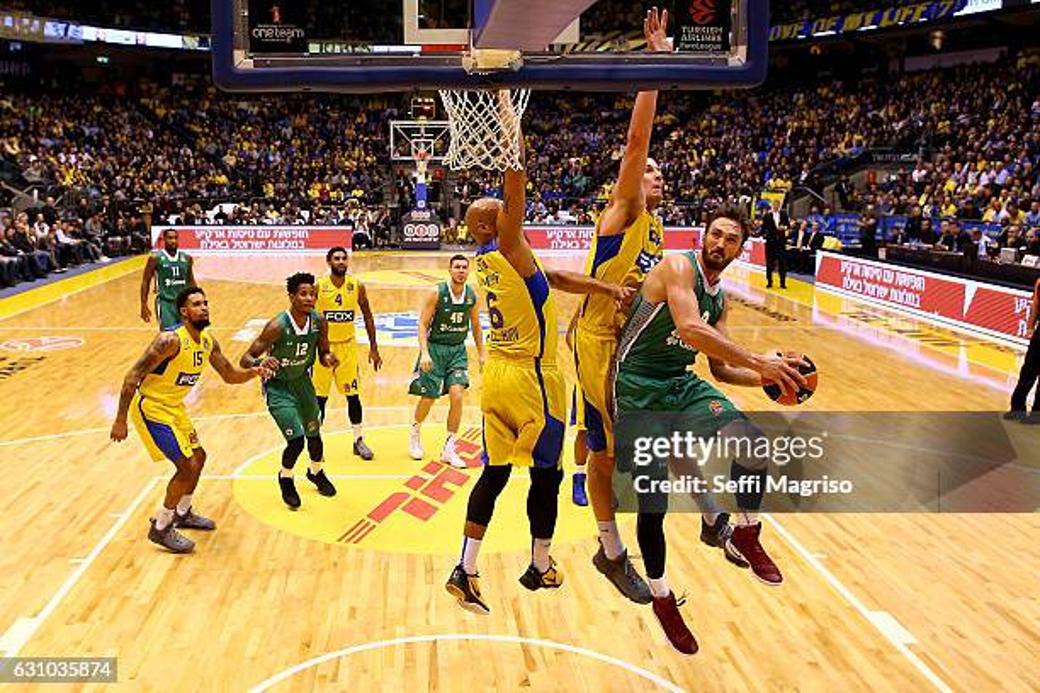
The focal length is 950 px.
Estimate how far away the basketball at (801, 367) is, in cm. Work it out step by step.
Opposite edges: (811, 359), (775, 402)
Actual size ≈ 23.8 cm
Apparent size = √((811 - 775)² + (402 - 359)²) = 56 px
Depth = focal length × actual size / apparent size = 950 × 23.8 / 56 = 403.8 cm
